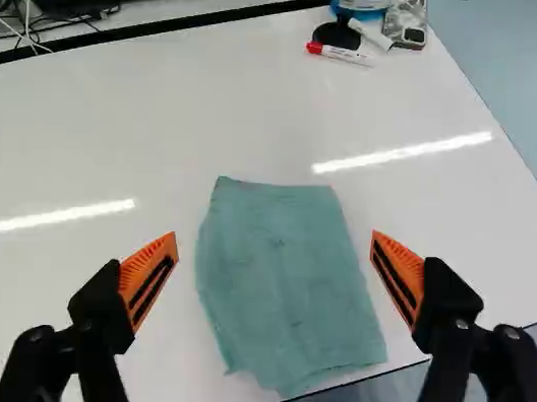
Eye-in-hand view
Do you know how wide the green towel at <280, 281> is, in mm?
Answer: Around 180 millimetres, I'd say.
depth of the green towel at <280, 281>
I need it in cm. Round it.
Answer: About 27 centimetres.
